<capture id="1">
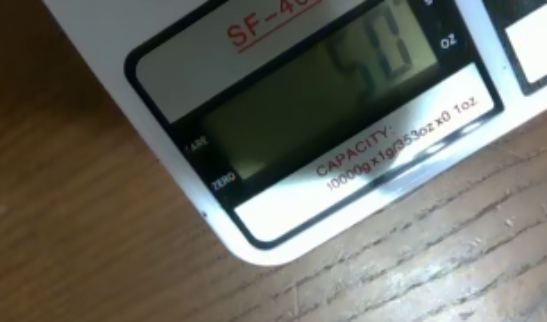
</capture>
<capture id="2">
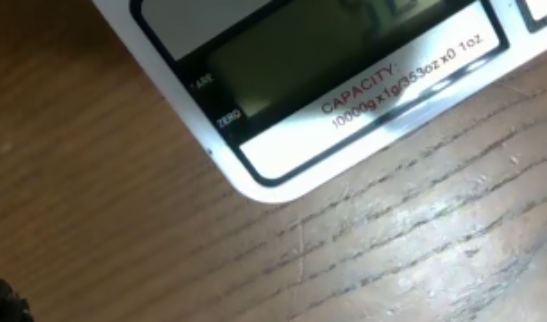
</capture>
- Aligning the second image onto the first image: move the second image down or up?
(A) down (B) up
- (A)
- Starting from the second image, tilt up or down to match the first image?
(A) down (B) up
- (B)
